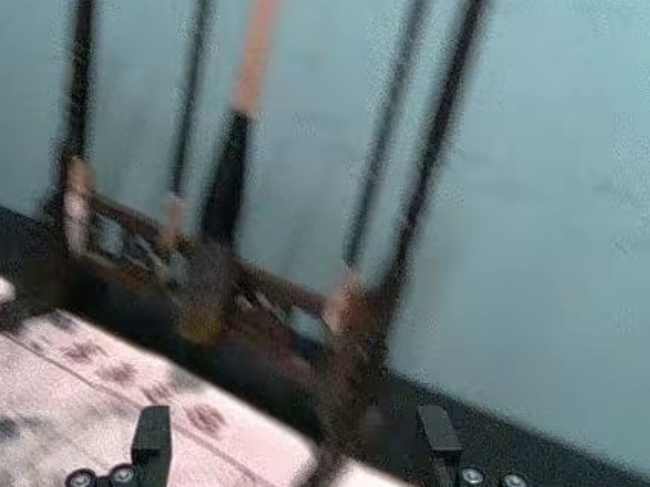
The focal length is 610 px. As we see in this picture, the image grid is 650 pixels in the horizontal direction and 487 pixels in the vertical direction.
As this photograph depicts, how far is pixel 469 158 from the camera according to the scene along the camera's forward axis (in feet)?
1.39

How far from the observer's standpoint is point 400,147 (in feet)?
1.45

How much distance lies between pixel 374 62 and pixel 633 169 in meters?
0.18

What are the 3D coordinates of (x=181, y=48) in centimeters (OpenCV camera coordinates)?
(-11.8, -16.2, 48.7)

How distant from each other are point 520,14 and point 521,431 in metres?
0.28

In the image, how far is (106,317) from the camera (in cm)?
46.2

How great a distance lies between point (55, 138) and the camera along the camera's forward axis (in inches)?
22.10

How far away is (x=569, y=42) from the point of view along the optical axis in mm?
384

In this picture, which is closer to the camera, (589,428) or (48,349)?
(48,349)

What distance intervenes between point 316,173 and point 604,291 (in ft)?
0.71

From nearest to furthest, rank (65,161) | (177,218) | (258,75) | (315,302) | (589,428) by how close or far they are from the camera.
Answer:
(258,75) < (315,302) < (177,218) < (65,161) < (589,428)

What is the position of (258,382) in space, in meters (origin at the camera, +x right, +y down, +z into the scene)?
(-0.048, 0.099, 0.429)

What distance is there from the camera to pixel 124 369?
408mm

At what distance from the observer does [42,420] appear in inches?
13.68

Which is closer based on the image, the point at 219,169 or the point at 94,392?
the point at 219,169

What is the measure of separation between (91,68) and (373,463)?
0.31 m

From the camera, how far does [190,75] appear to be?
340 millimetres

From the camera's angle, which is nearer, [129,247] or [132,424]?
[132,424]

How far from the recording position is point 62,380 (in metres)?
0.38

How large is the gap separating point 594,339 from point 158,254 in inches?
11.68

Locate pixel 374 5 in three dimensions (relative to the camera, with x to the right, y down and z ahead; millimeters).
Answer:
(34, -167, 424)

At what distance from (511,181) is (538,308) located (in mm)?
91

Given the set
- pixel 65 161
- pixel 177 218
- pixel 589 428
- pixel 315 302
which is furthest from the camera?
pixel 589 428
